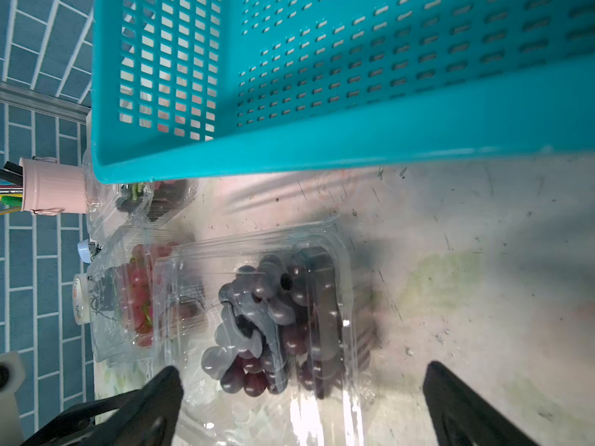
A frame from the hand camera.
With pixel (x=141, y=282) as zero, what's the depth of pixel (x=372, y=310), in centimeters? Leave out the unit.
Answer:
-8.3
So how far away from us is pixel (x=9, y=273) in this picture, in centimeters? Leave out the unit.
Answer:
52.7
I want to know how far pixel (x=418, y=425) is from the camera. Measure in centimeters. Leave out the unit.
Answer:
14.7
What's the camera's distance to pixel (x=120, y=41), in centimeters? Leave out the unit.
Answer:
20.2
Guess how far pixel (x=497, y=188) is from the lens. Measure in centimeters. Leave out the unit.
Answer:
12.9
